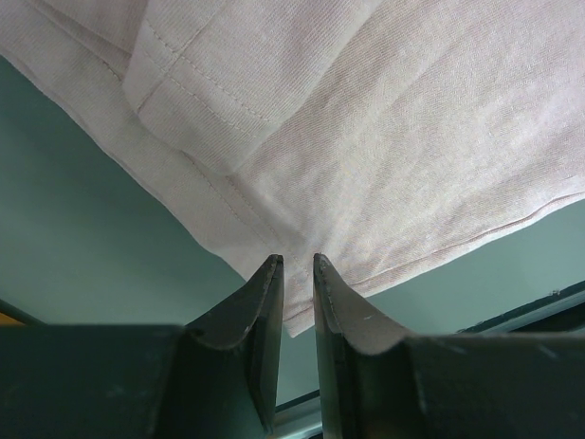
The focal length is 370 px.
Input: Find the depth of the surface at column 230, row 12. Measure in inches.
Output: 3.6 inches
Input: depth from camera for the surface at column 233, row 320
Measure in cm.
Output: 8.3 centimeters
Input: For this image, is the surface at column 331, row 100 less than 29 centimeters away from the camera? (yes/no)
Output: yes
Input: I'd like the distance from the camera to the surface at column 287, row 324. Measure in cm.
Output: 18.6 centimeters
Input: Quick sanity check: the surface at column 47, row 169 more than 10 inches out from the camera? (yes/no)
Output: no
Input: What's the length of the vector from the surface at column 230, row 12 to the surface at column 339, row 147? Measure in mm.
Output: 60 millimeters
